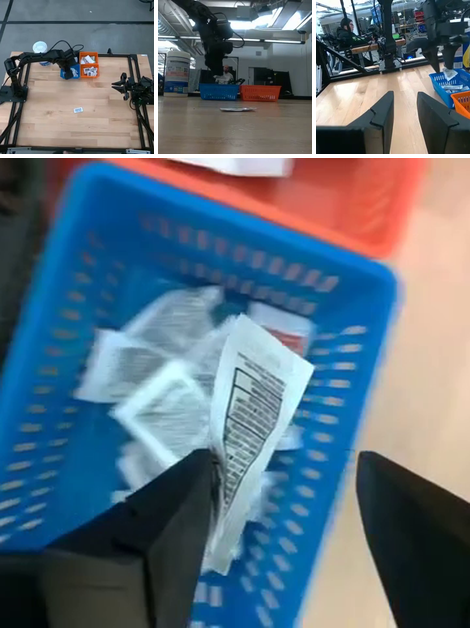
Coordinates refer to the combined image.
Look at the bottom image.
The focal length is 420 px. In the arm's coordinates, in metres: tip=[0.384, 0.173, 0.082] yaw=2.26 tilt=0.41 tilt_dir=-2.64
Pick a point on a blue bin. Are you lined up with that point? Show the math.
Blue bin: at (58, 431)
Going straight down, the gripper lands at: (252, 449)
Error right in the image ≈ -0.080 m
Error up in the image ≈ 0.009 m
Image right, in the arm's axes = (cos(yaw), sin(yaw)) = (cos(2.26), sin(2.26)) = (-0.636, 0.772)
Image up, in the arm's axes = (-sin(yaw), cos(yaw)) = (-0.772, -0.636)
Move = error right × image right + error up × image up = -0.080 × (-0.636, 0.772) + 0.009 × (-0.772, -0.636) = (0.044, -0.067) m
Target = tip + move = (0.384, 0.173) + (0.044, -0.067) = (0.428, 0.106) m
Distance to move = √(0.044² + (-0.067)²) = 0.080 m
Lined up (within 0.02 m)? 0.080 ≥ 0.02, so no
